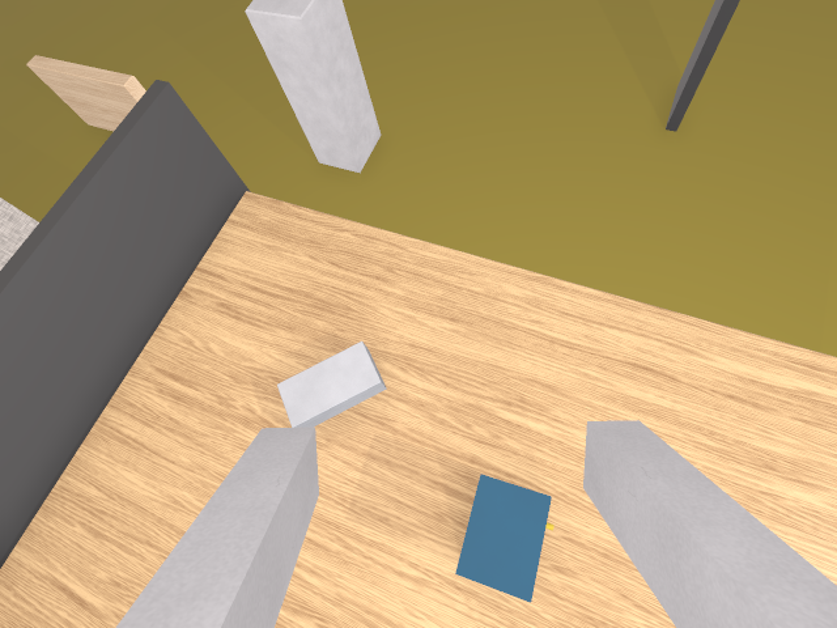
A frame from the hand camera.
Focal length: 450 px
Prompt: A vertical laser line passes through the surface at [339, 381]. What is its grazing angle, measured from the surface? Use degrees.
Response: 90

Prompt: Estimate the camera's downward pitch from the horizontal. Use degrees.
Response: 65

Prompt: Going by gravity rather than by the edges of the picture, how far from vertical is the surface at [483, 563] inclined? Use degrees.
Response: 90

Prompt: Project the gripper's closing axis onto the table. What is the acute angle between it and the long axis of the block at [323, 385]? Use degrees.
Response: 25

